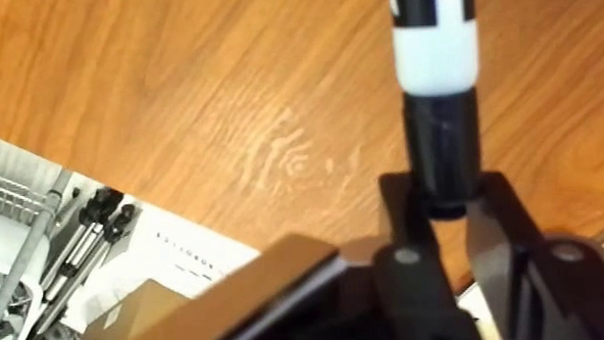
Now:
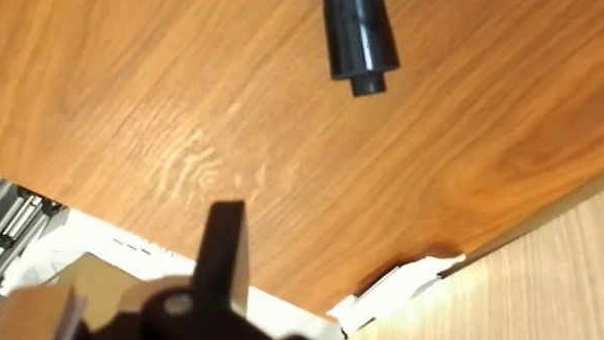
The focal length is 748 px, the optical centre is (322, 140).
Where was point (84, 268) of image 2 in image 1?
[146, 295]
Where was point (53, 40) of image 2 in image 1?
[133, 13]
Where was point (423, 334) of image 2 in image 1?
hidden
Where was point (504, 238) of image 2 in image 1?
out of view
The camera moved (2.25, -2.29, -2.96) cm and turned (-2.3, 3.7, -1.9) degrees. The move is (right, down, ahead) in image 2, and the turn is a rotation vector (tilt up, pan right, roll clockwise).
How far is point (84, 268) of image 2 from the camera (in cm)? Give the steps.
In image 1: (146, 295)
Lens distortion: small
Corrected for the turn = (146, 295) rotated by (2.3, -3.7, 1.9) degrees = (91, 260)
Parallax in y = 260 - 268 = -8 px, too small to triangulate
Depth by eye ≈ 164.6 cm
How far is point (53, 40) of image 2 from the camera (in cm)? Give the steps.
In image 1: (133, 13)
Lens distortion: small
Corrected for the turn = (133, 13) rotated by (2.3, -3.7, 1.9) degrees = (84, -28)
Parallax in y = -28 - 40 = -68 px
Pixels from centre = -28 - 140 = -168 px
Depth = (focal length * move down - pixels from centre * move ahead) / parallax = (748 * (-2.29) - (-168) * (-2.96)) / (-68) = (-1712.92 - 497.28) / (-68) = -2210.2 / (-68) = 32.5 cm
